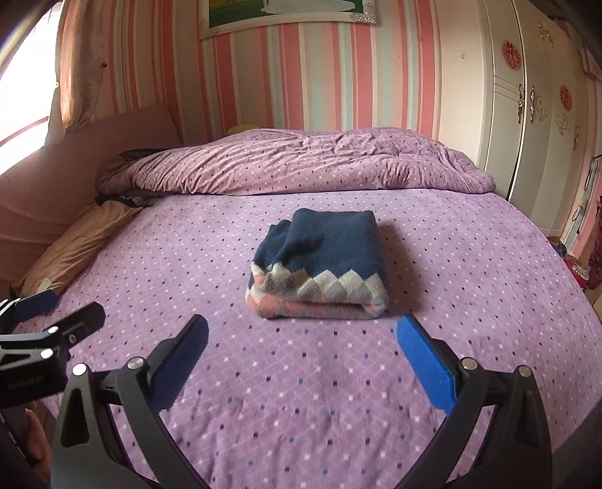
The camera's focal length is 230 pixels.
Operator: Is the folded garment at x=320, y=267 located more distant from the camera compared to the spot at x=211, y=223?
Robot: no
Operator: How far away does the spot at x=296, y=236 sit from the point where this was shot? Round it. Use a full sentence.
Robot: The spot at x=296, y=236 is at a depth of 49 centimetres.
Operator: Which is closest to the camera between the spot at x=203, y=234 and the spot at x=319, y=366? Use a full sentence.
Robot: Between the spot at x=203, y=234 and the spot at x=319, y=366, the one more in the foreground is the spot at x=319, y=366.
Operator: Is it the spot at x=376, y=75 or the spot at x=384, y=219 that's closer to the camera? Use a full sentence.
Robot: In the depth comparison of the spot at x=376, y=75 and the spot at x=384, y=219, the closer one is the spot at x=384, y=219.
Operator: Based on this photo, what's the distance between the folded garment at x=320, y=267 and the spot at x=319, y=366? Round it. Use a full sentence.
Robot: distance from the folded garment at x=320, y=267 to the spot at x=319, y=366 is roughly 18 centimetres
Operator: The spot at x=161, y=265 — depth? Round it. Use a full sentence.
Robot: The range from the camera to the spot at x=161, y=265 is 58 centimetres.
